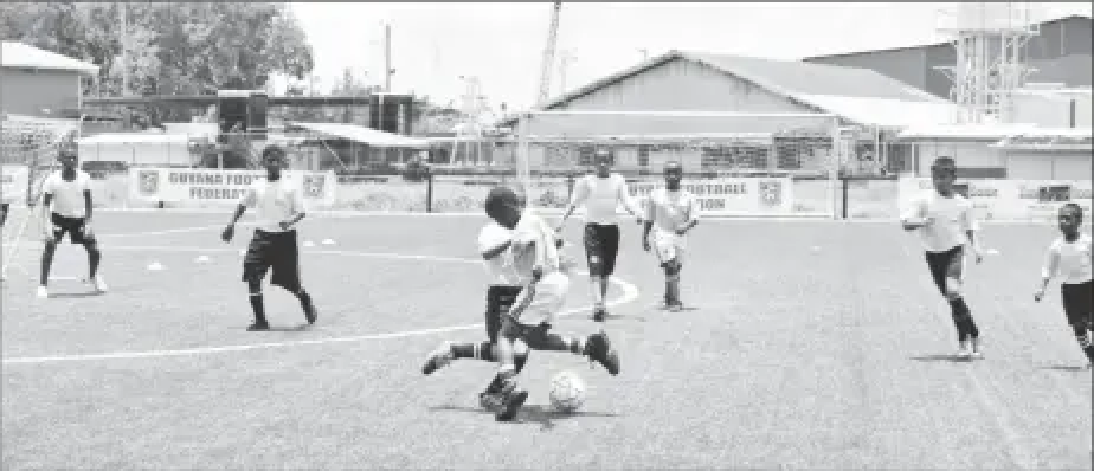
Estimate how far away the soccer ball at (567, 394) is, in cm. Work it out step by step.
Opposite edges: (567, 370), (567, 412)
True span ≈ 26.2 cm
Span in pixels = 412 − 370 = 42 px
Focal length ≈ 1550 px
Depth = focal length × true span / span in pixels = 1550 × 26.2 / 42 = 966.9 cm
